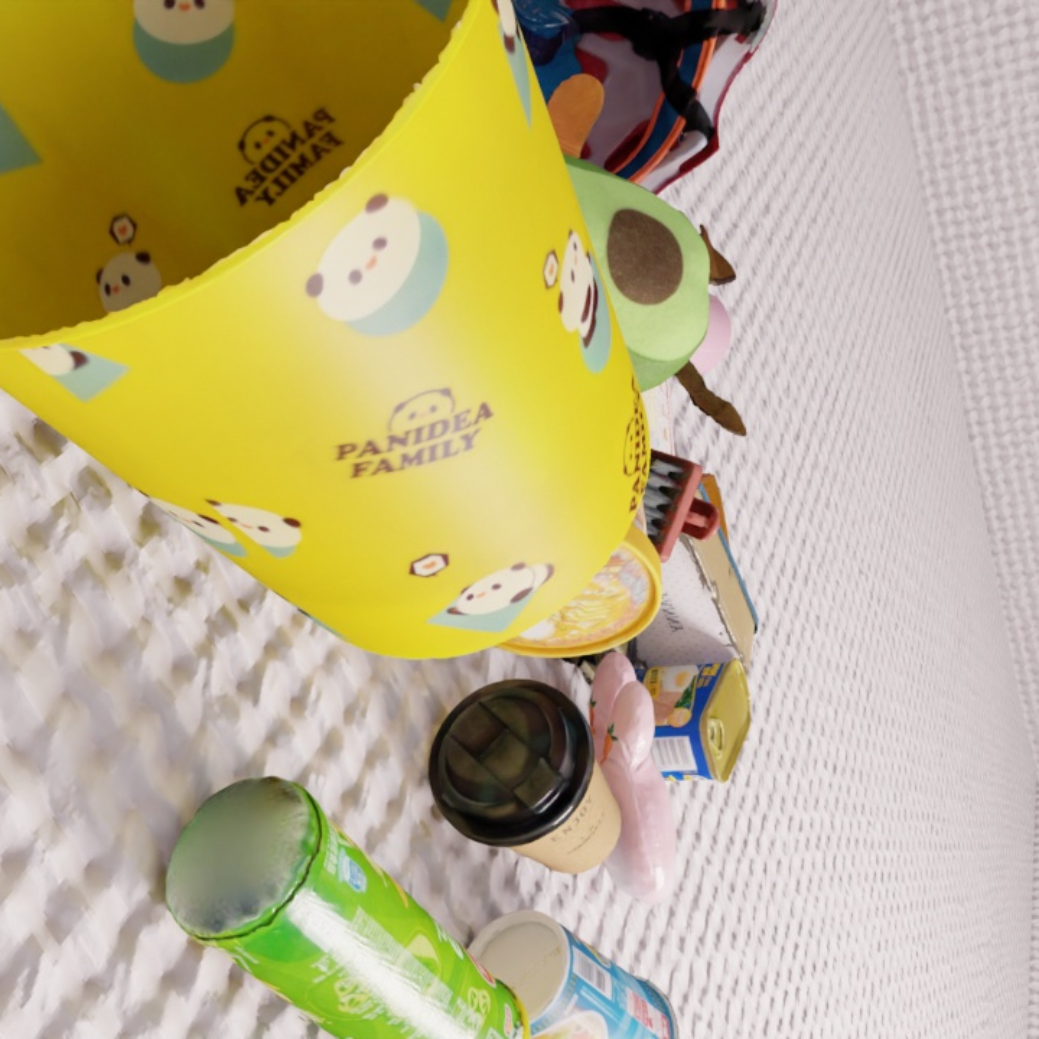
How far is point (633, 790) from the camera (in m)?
0.83
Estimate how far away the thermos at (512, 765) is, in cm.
74.9
